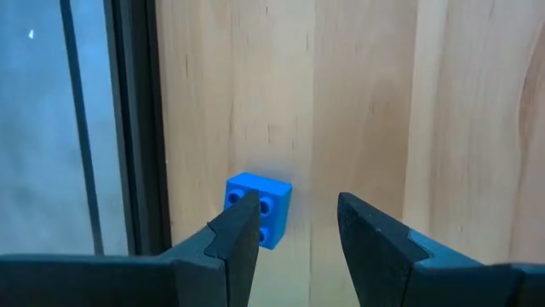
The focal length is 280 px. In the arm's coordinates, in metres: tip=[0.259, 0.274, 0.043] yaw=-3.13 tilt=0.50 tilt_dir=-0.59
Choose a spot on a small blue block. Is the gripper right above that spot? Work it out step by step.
Small blue block: at (275, 190)
Going straight down, the gripper lands at: (326, 186)
Offset right in the image ≈ -0.022 m
Offset up in the image ≈ -0.001 m
Image right, in the arm's axes = (cos(yaw), sin(yaw)) = (cos(-3.13), sin(-3.13)) = (-1.000, -0.012)
Image up, in the arm's axes = (-sin(yaw), cos(yaw)) = (0.012, -1.000)
Move = offset right × image right + offset up × image up = -0.022 × (-1.000, -0.012) + (-0.001) × (0.012, -1.000) = (0.022, 0.001) m
New position = tip + move = (0.259, 0.274) + (0.022, 0.001) = (0.281, 0.275) m
Distance to move = √(0.022² + 0.001²) = 0.022 m
Lined up (within 0.02 m)? 0.022 ≥ 0.02, so no
